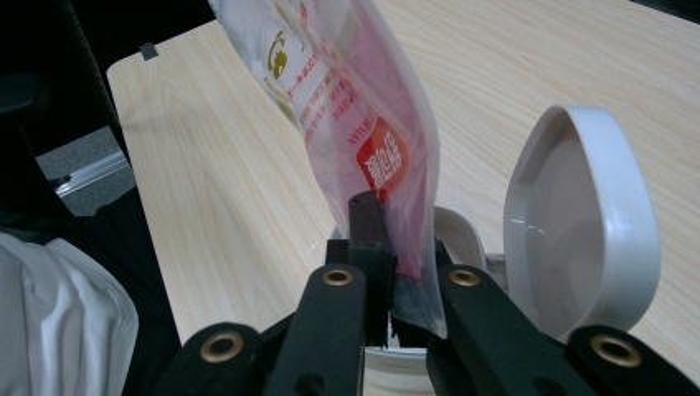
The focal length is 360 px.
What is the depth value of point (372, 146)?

10.0 centimeters.

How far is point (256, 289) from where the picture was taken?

28.2 centimeters.

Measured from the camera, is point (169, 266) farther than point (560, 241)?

Yes.

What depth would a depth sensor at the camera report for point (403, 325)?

8.3 centimeters.

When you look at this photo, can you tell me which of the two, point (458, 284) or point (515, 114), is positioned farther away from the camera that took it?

Point (515, 114).

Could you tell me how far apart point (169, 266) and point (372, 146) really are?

27.3 centimeters.

